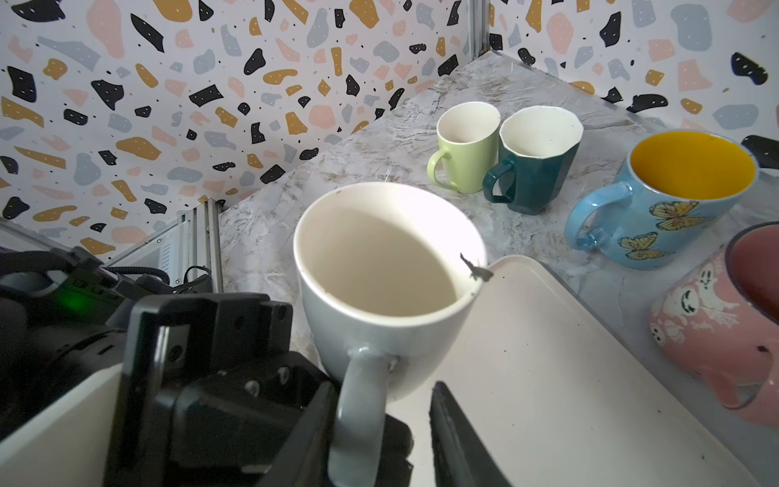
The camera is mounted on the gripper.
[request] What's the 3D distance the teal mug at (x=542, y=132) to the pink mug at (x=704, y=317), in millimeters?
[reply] Roughly 231 mm.
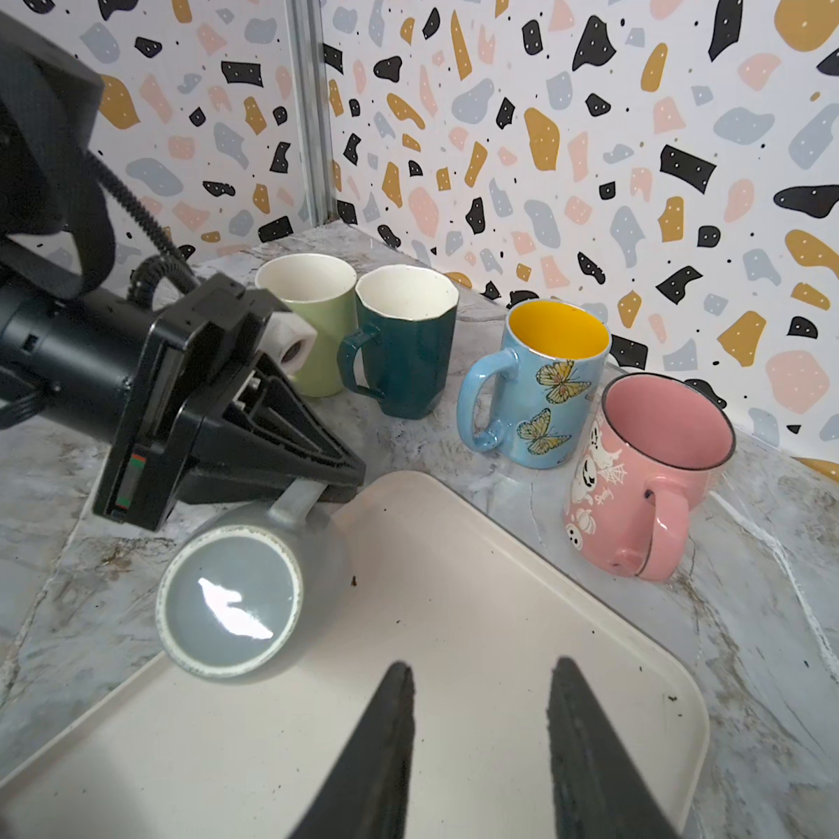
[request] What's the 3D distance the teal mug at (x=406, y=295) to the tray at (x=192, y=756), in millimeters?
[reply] Roughly 332 mm.
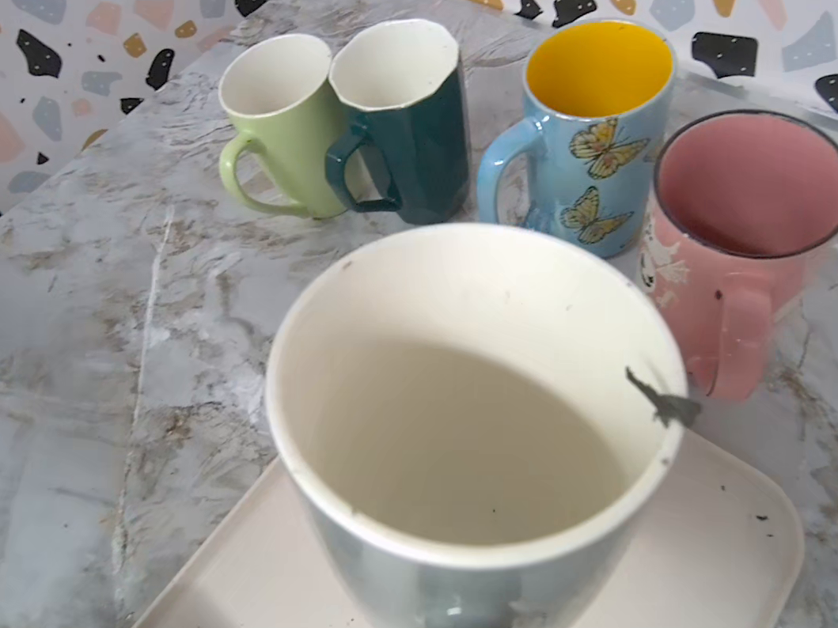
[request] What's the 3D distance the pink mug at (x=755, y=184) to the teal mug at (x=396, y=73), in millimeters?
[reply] Roughly 244 mm.
